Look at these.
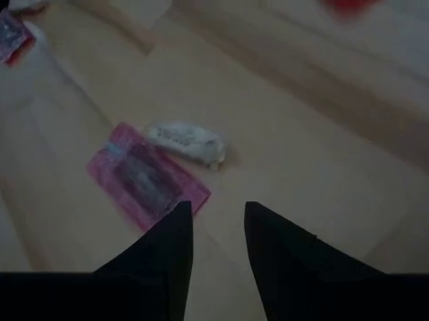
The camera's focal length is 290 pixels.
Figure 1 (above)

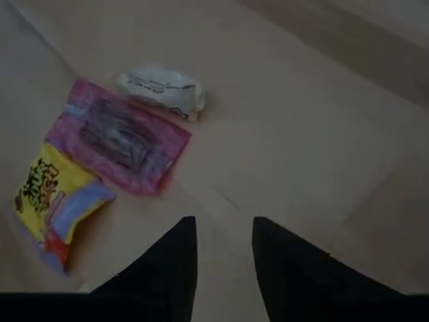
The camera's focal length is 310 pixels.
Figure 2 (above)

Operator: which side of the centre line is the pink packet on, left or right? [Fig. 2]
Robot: left
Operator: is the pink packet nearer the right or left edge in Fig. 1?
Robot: left
